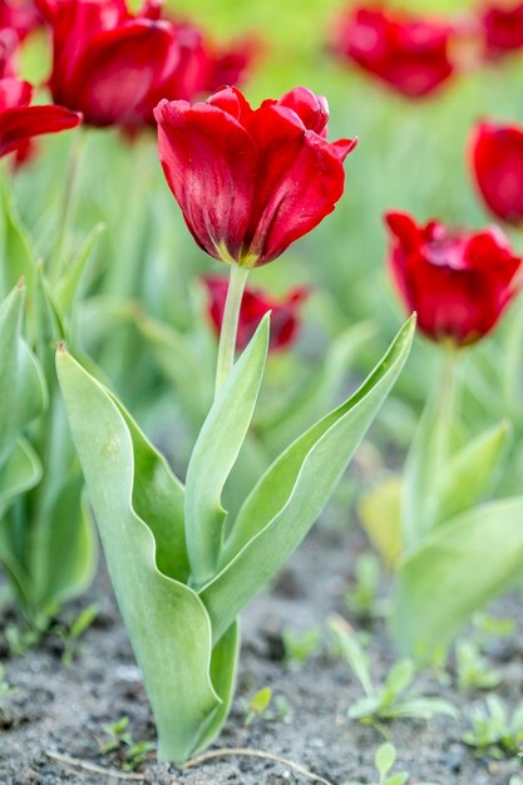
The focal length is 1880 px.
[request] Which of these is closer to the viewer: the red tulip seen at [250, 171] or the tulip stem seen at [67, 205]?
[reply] the red tulip
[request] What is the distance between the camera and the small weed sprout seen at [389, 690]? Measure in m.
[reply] 0.796 m
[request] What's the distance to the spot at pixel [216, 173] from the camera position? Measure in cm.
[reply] 65.6 cm
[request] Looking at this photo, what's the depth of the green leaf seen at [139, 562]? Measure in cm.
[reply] 69.1 cm
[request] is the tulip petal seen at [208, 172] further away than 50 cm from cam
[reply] yes
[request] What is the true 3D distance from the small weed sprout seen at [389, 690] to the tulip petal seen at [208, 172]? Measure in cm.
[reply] 25.6 cm
